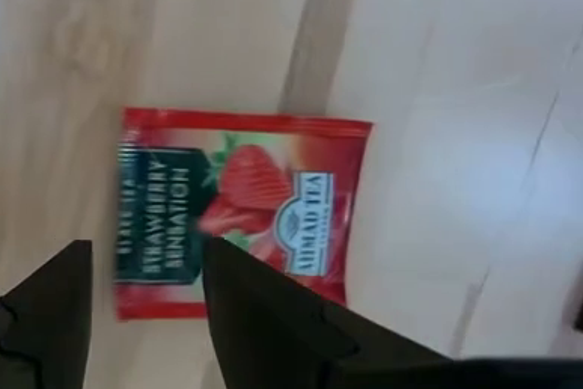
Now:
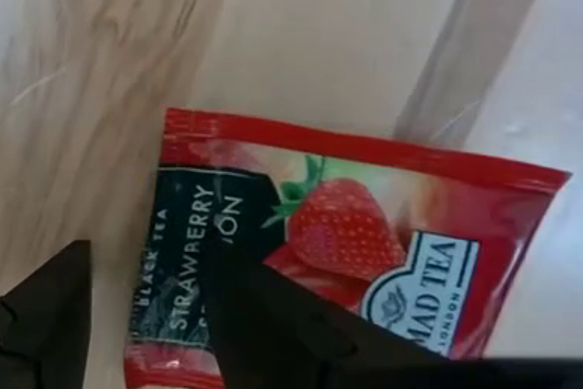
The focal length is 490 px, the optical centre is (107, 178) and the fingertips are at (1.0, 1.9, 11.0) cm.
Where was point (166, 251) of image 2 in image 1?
[137, 214]
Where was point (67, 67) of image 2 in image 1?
[49, 97]
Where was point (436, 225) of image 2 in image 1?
[307, 166]
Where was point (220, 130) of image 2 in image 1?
[163, 122]
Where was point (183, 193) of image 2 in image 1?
[142, 169]
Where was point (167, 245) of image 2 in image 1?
[138, 209]
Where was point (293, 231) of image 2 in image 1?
[222, 185]
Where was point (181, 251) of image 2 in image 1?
[145, 211]
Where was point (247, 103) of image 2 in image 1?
[177, 100]
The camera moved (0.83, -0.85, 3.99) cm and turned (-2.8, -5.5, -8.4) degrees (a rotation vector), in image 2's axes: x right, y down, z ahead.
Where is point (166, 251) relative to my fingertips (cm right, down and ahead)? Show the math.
Match in image 1: (137, 214)
Lens distortion: small
With the camera's turn undone = (137, 214) rotated by (2.8, 5.5, 8.4) degrees = (180, 198)
Shift in y = 198 - 251 = -53 px
Pixels from centre = 198 - 178 = 20 px
Depth = (focal length * move down - pixels from centre * move ahead) / shift = (490 * (-0.85) - 20 * 3.99) / (-53) = (-416.5 - 79.8) / (-53) = -496.3 / (-53) = 9.4 cm
Right of the camera = (x - centre x) * depth / focal length = (166 - 107) * 9.4 / 490 = 1.1 cm
Down from the camera = (y - centre y) * depth / focal length = (251 - 178) * 9.4 / 490 = 1.4 cm
Offset = (right, down, depth) - fingertips = (1.1, 1.4, 9.4) - (1.0, 1.9, 11.0) = (0.1, -0.5, -1.6) cm
Is that point where the fingertips would close? maybe
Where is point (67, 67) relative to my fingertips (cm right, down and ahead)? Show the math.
Match in image 1: (49, 97)
Lens distortion: small
With the camera's turn undone = (49, 97) rotated by (2.8, 5.5, 8.4) degrees = (110, 69)
Shift in x = 110 - 67 = 43 px
Pixels from centre = 110 - 107 = 3 px
Depth = (focal length * move right - pixels from centre * move ahead) / shift = (490 * 0.83 - 3 * 3.99) / 43 = (406.7 - 11.97) / 43 = 394.73 / 43 = 9.2 cm
Right of the camera = (x - centre x) * depth / focal length = (67 - 107) * 9.2 / 490 = -0.8 cm
Down from the camera = (y - centre y) * depth / focal length = (67 - 178) * 9.2 / 490 = -2.1 cm
Offset = (right, down, depth) - fingertips = (-0.8, -2.1, 9.2) - (1.0, 1.9, 11.0) = (-1.8, -4.0, -1.8) cm
Is that point where the fingertips would close? no
